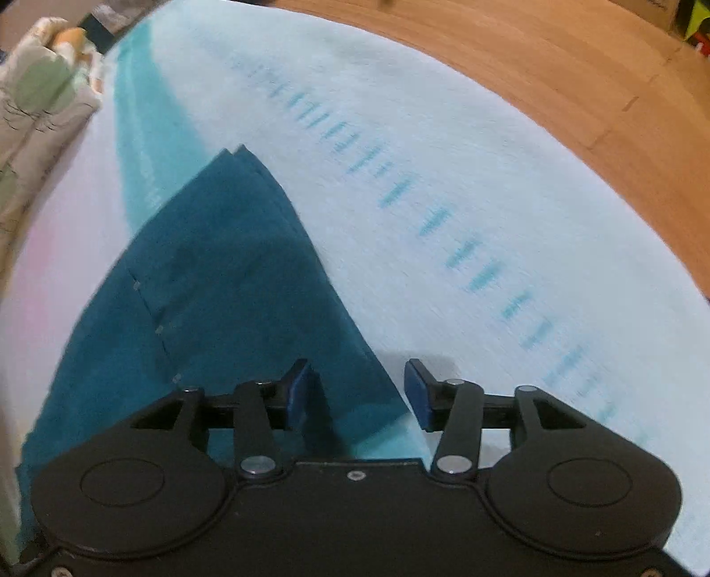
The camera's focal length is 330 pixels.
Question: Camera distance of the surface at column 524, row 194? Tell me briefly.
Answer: The surface at column 524, row 194 lies at roughly 15 cm from the camera.

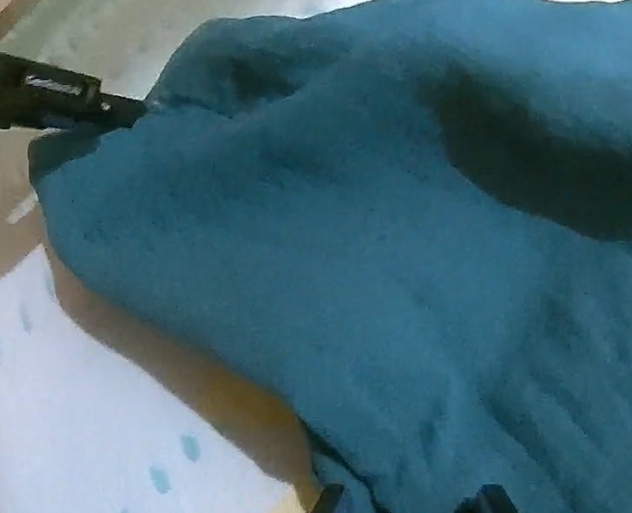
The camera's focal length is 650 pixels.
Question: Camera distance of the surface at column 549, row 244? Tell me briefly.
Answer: The surface at column 549, row 244 lies at roughly 17 cm from the camera.

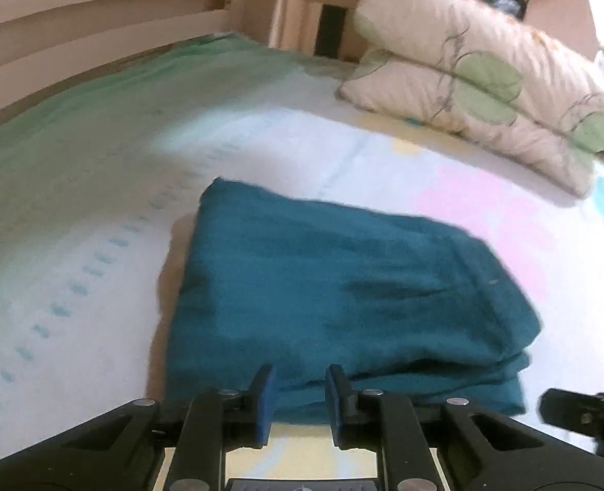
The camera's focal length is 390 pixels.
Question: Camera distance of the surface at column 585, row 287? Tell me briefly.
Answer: The surface at column 585, row 287 lies at roughly 41 cm from the camera.

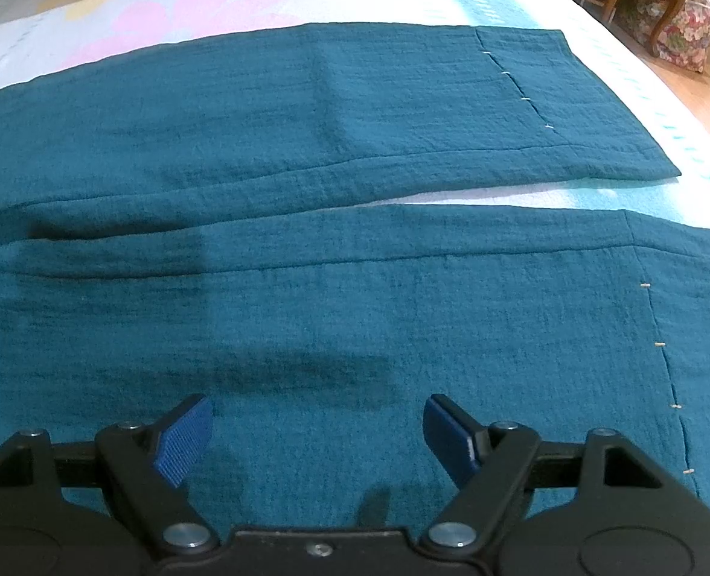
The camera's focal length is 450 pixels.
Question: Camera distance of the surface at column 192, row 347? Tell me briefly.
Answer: The surface at column 192, row 347 lies at roughly 19 cm from the camera.

